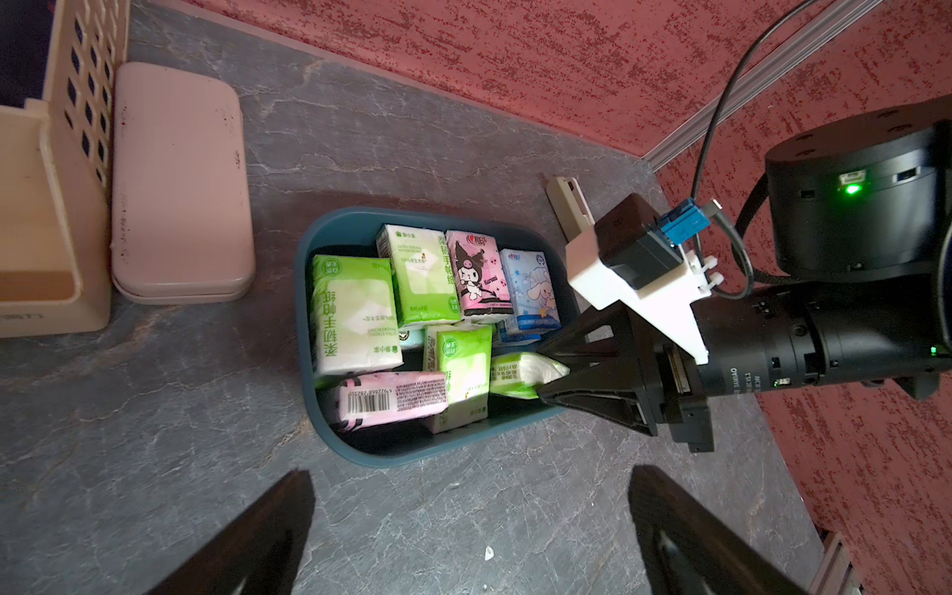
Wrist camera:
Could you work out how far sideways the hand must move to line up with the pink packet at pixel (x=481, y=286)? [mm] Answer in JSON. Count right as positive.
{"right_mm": 7}
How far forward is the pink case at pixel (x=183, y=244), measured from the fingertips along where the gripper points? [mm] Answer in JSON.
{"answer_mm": 136}
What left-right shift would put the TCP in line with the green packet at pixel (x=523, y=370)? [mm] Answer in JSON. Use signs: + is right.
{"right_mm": 39}
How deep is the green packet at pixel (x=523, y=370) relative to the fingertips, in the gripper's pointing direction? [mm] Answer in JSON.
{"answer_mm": 140}
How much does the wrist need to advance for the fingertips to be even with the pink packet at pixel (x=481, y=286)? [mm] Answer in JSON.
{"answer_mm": 191}
